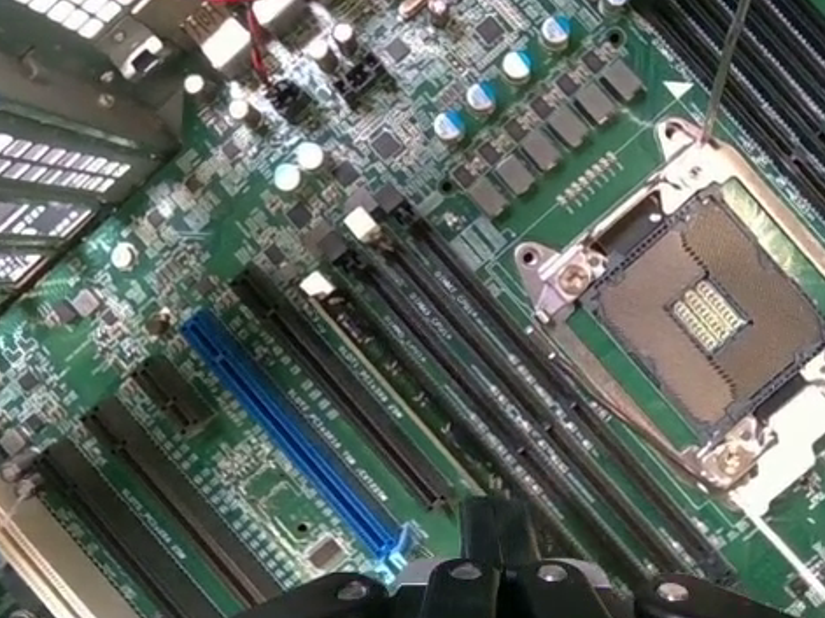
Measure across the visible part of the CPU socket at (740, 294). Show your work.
Physical size ≈ 8.0 cm
Edge pixels: (606, 407), (813, 233)
Size in pixels = √((813 − 606)² + (407 − 233)²) = 270 px
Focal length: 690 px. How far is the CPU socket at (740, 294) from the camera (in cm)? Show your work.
Distance from the camera = focal length × physical size / size in pixels = 690 × 8.0 / 270 = 20.4 cm
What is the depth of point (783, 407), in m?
0.199
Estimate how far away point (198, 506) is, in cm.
21.2
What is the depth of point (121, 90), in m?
0.197
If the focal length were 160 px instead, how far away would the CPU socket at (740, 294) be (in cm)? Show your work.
Distance from the camera = focal length × physical size / size in pixels = 160 × 8.0 / 270 = 4.7 cm
